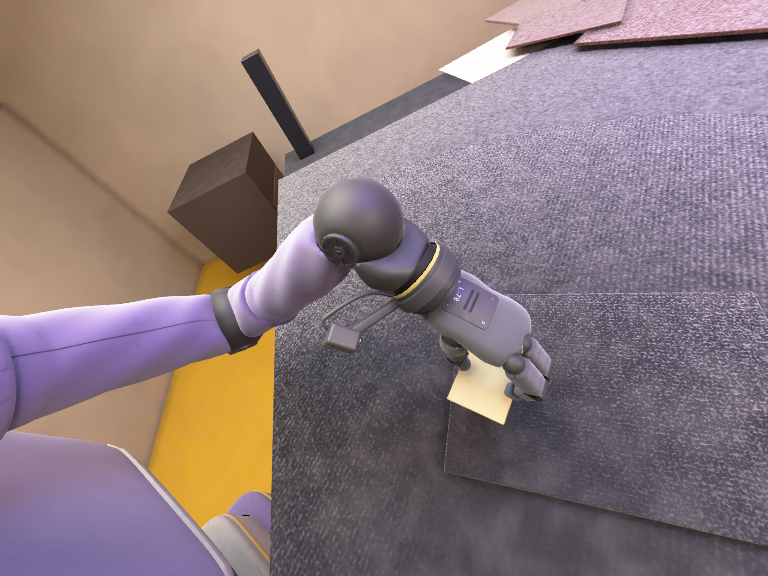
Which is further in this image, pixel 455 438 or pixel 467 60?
pixel 467 60

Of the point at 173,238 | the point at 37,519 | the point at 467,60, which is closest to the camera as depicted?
the point at 37,519

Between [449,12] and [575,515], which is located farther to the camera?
[449,12]

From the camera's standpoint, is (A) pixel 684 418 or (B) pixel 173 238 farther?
(B) pixel 173 238

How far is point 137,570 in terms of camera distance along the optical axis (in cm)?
26.7

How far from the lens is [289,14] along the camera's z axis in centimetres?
147.0

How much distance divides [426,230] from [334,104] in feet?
5.22

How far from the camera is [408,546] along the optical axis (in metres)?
0.32

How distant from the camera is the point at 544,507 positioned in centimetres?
29.7

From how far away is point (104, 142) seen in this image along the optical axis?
5.477 feet

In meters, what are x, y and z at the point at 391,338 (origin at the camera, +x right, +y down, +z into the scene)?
(0.012, 0.080, 0.475)

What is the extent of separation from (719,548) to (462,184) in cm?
59.6

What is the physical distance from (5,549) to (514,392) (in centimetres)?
41.2

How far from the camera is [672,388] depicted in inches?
12.16

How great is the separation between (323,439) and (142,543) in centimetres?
20.0

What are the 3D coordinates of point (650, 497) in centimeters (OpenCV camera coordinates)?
(23.9, 18.8, 26.9)

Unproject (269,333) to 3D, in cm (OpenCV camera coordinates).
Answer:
(-63.8, 25.3, 167.0)

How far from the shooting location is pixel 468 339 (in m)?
0.24

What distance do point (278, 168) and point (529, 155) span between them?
5.790 ft

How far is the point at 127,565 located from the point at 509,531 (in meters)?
0.35

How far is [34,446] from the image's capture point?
0.34m

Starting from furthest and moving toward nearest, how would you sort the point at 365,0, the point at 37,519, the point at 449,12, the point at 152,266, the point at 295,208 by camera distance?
the point at 152,266
the point at 449,12
the point at 365,0
the point at 295,208
the point at 37,519

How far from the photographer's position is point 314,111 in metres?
1.79
